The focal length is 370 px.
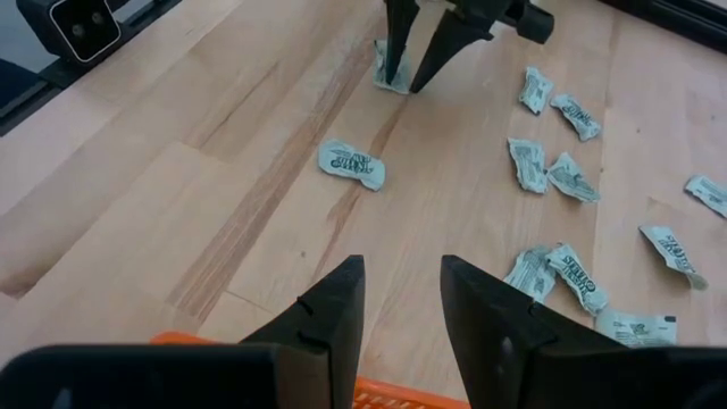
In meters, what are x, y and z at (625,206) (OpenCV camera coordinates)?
(0.227, -0.001, 0.319)

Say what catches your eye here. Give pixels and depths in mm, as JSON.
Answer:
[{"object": "lone sachet", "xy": [353, 163], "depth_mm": 285}]

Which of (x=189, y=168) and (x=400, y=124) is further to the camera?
(x=400, y=124)

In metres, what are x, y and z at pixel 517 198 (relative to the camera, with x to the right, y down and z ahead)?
(0.125, -0.008, 0.301)

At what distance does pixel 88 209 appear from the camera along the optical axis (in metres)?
0.231

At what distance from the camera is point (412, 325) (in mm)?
236

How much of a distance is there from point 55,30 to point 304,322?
30.4 cm

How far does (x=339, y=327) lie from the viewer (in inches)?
2.54

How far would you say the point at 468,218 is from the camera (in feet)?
0.927

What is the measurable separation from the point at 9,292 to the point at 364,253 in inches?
7.98

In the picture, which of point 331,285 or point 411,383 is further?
point 411,383

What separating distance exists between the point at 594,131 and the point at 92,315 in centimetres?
42.5

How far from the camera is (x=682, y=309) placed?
280mm

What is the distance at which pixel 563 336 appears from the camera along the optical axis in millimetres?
60

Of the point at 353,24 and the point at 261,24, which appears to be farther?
the point at 353,24

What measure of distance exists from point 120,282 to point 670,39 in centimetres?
65.7

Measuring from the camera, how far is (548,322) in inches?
2.58

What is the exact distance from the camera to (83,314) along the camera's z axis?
20.4 centimetres
